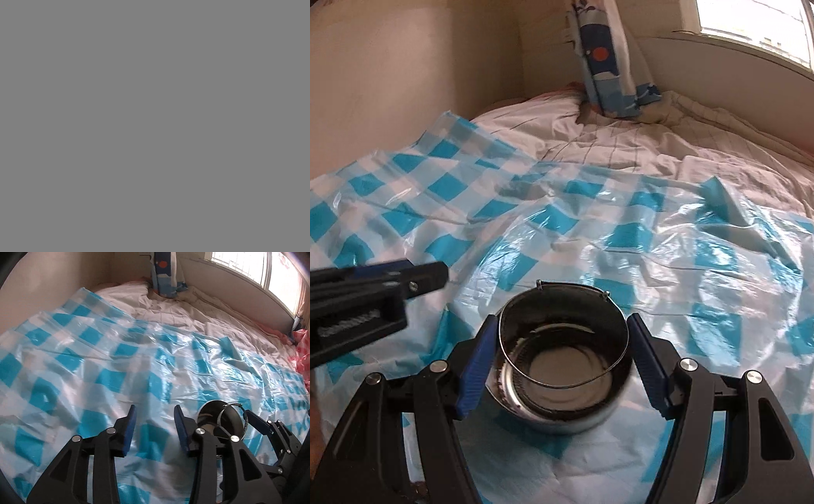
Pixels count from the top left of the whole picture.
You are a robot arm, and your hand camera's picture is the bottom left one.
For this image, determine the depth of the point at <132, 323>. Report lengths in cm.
41.5 cm
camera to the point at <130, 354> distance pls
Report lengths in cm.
29.7 cm
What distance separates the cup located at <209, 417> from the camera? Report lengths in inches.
7.3 in
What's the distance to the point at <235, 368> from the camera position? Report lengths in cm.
32.1 cm
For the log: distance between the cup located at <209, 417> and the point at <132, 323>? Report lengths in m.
0.402 m
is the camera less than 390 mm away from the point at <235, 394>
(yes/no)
yes
